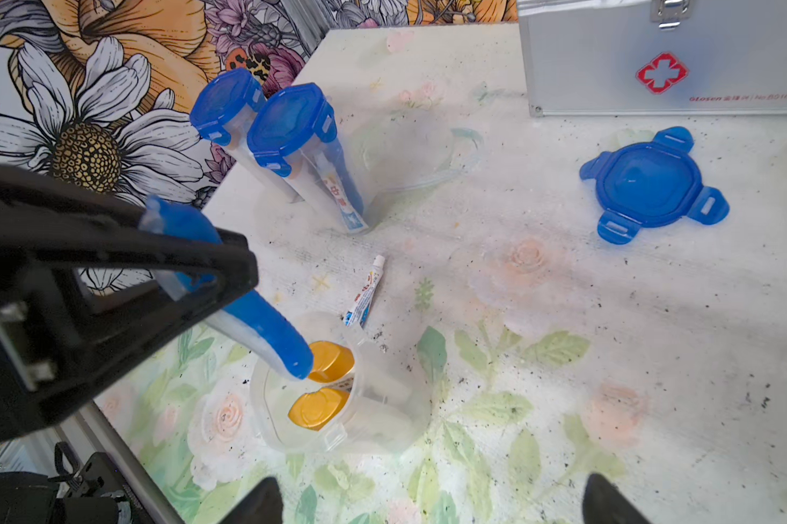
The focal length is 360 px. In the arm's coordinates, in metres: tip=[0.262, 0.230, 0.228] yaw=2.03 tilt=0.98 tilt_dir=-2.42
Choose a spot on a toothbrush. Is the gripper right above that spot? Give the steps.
Toothbrush: pixel (264, 321)
Going straight down, the gripper lands at: (533, 485)
Gap right in the picture ≈ -0.092 m
Gap up in the picture ≈ 0.064 m
Picture right, in the arm's axes = (cos(yaw), sin(yaw)) = (cos(2.03), sin(2.03)) = (-0.443, 0.896)
Picture up, in the arm's axes = (-sin(yaw), cos(yaw)) = (-0.896, -0.443)
Move = gap right * picture right + gap up * picture up = -0.092 * (-0.443, 0.896) + 0.064 * (-0.896, -0.443) = (-0.017, -0.111) m
New position = tip + move = (0.262, 0.230) + (-0.017, -0.111) = (0.245, 0.119) m
Distance to move = sqrt((-0.017)^2 + (-0.111)^2) = 0.112 m
Lined up (within 0.02 m)? 0.112 >= 0.02, so no
